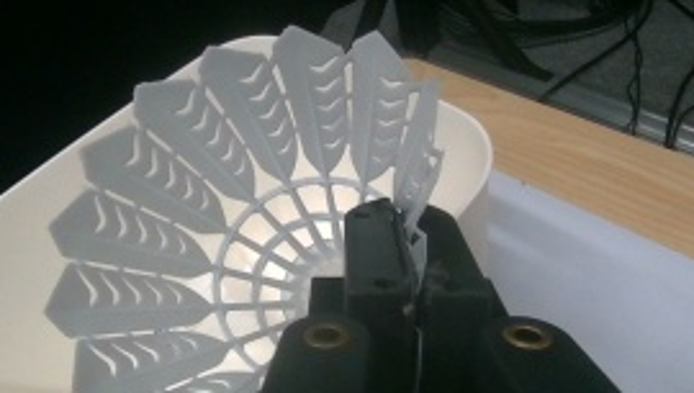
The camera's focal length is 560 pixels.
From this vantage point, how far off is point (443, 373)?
3.1 inches
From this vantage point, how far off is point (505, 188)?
15.4 inches
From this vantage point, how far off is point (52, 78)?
43.8 inches
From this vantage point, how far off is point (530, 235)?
14.3 inches
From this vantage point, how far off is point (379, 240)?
3.8 inches
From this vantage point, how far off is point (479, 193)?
8.2 inches
